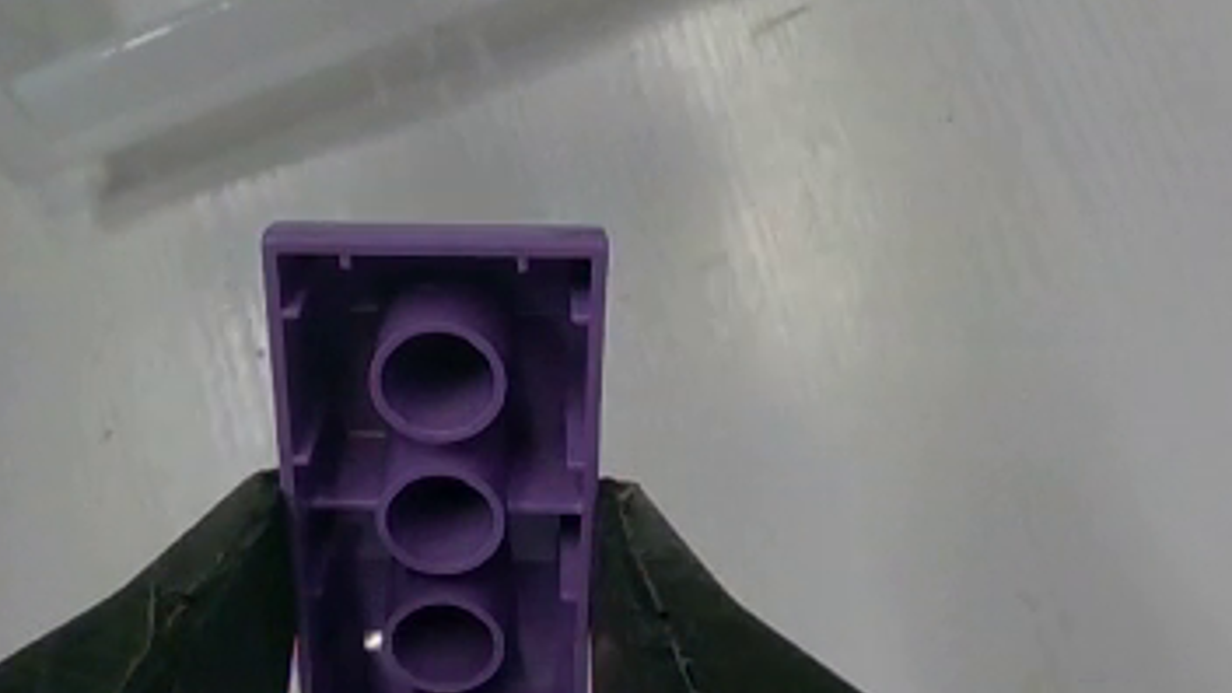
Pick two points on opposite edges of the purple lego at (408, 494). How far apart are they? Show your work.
Physical span: about 3.0 cm
Endpoints: (284, 492), (592, 498)
Span in pixels = sqrt((592 - 284)^2 + (498 - 492)^2) = 308 px
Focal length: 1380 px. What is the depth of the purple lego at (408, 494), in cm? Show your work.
Depth = focal length * physical span / span in pixels = 1380 * 3.0 / 308 = 13.4 cm
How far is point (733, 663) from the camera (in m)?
0.093
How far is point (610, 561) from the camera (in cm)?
12.0
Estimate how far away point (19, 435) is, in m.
0.395
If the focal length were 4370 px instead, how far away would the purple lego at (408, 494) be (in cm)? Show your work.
Depth = focal length * physical span / span in pixels = 4370 * 3.0 / 308 = 42.6 cm
